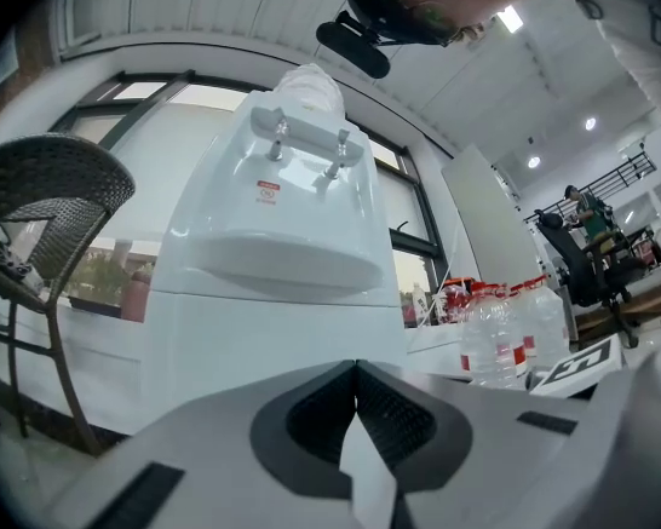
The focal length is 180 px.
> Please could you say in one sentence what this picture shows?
The picture shows a gripper's view of a white water dispenser by some windows, with a woven chair to the left and clear plastic bottles to the right.
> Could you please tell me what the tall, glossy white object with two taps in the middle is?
A water dispenser.
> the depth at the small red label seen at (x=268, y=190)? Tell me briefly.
10.1 inches, roughly.
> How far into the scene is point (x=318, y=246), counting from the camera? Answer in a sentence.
That's 7.0 inches.
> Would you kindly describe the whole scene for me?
A low, wide-angle view looks up at a white water dispenser standing in front of dark-framed windows, with the dark jaws of a gripper at the bottom of the picture. A woven chair stands on the left, and clear plastic bottles with red caps are grouped on the right. Further back on the right there is a person near a black office chair, under a white ceiling with lights.
